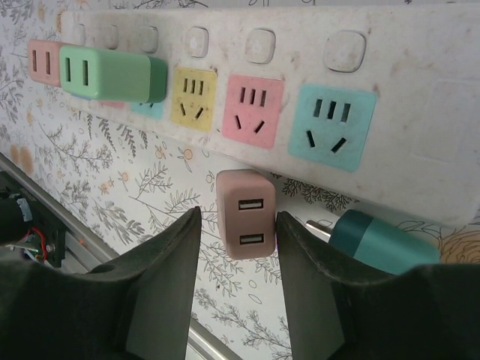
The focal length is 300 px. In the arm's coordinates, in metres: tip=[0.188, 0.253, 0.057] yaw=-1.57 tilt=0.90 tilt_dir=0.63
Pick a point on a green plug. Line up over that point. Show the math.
Green plug: at (113, 73)
Spot straight below the gripper: (238, 216)
Offset right in the picture ≈ -0.061 m
Offset up in the picture ≈ 0.072 m
Picture right, in the arm's axes = (cos(yaw), sin(yaw)) = (cos(-1.57), sin(-1.57)) = (0.001, -1.000)
Picture up, in the arm's axes = (-sin(yaw), cos(yaw)) = (1.000, 0.001)
Move = offset right · picture right + offset up · picture up = -0.061 · (0.001, -1.000) + 0.072 · (1.000, 0.001) = (0.072, 0.061) m
Goal = tip + move = (0.188, 0.253) + (0.072, 0.061) = (0.260, 0.314) m
Distance to move = √(0.072² + 0.061²) = 0.094 m
Lined up before the move (within 0.02 m)? 0.094 ≥ 0.02, so no
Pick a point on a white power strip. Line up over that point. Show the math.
White power strip: at (300, 112)
Spot straight below the gripper: (238, 216)
Offset right in the picture ≈ 0.025 m
Offset up in the picture ≈ 0.051 m
Picture right, in the arm's axes = (cos(yaw), sin(yaw)) = (cos(-1.57), sin(-1.57)) = (0.001, -1.000)
Picture up, in the arm's axes = (-sin(yaw), cos(yaw)) = (1.000, 0.001)
Move = offset right · picture right + offset up · picture up = 0.025 · (0.001, -1.000) + 0.051 · (1.000, 0.001) = (0.051, -0.025) m
Goal = tip + move = (0.188, 0.253) + (0.051, -0.025) = (0.239, 0.228) m
Distance to move = √(0.051² + (-0.025)²) = 0.057 m
Lined up before the move (within 0.02 m)? 0.057 ≥ 0.02, so no
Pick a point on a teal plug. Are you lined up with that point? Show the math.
Teal plug: at (382, 240)
Spot straight below the gripper: (238, 216)
Offset right in the picture ≈ 0.064 m
Offset up in the picture ≈ -0.004 m
Picture right, in the arm's axes = (cos(yaw), sin(yaw)) = (cos(-1.57), sin(-1.57)) = (0.001, -1.000)
Picture up, in the arm's axes = (-sin(yaw), cos(yaw)) = (1.000, 0.001)
Move = offset right · picture right + offset up · picture up = 0.064 · (0.001, -1.000) + (-0.004) · (1.000, 0.001) = (-0.004, -0.064) m
Goal = tip + move = (0.188, 0.253) + (-0.004, -0.064) = (0.184, 0.189) m
Distance to move = √((-0.004)² + (-0.064)²) = 0.064 m
Lined up (within 0.02 m)? 0.064 ≥ 0.02, so no
